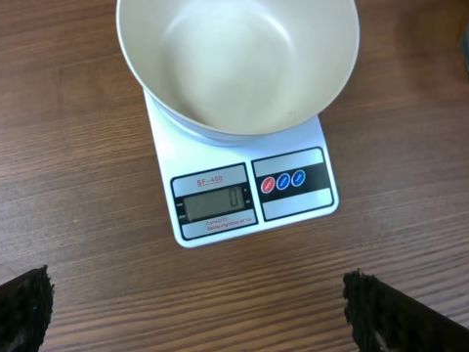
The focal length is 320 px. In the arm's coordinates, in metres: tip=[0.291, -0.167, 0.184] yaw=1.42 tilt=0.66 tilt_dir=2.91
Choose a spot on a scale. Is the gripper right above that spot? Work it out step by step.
Scale: at (247, 189)
Where the gripper would land: (190, 256)
Offset right in the image ≈ 0.048 m
Offset up in the image ≈ 0.059 m
Image right, in the arm's axes = (cos(yaw), sin(yaw)) = (cos(1.42), sin(1.42)) = (0.150, 0.989)
Image up, in the arm's axes = (-sin(yaw), cos(yaw)) = (-0.989, 0.150)
Move = offset right · image right + offset up · image up = 0.048 · (0.150, 0.989) + 0.059 · (-0.989, 0.150) = (-0.051, 0.056) m
Goal = tip + move = (0.291, -0.167) + (-0.051, 0.056) = (0.240, -0.111) m
Distance to move = √((-0.051)² + 0.056²) = 0.076 m
Lined up (within 0.02 m)? 0.076 ≥ 0.02, so no
